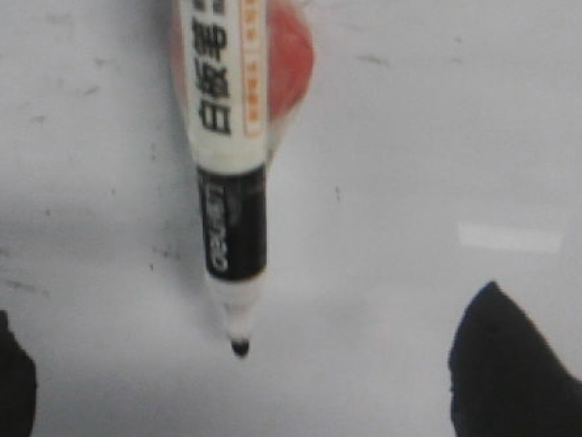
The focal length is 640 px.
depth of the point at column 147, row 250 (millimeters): 174
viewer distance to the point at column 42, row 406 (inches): 8.3
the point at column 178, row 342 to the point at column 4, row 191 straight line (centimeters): 6.9
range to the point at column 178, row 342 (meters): 0.196
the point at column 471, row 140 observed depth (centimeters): 15.8
